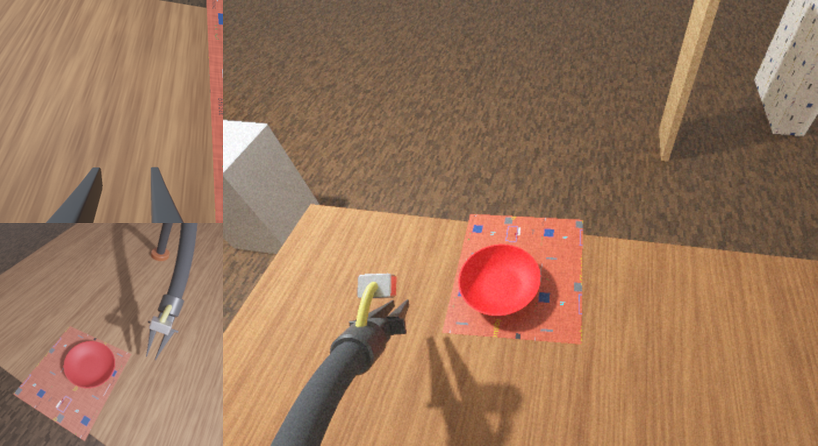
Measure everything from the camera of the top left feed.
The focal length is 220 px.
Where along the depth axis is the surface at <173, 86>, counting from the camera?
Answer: 21.0 cm
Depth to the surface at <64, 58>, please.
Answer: 24.1 cm
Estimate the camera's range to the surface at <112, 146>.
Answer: 18.2 cm
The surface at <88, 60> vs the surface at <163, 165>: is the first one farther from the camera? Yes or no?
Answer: yes
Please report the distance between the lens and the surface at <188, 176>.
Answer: 16.1 cm
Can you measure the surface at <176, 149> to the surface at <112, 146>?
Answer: 5.4 cm
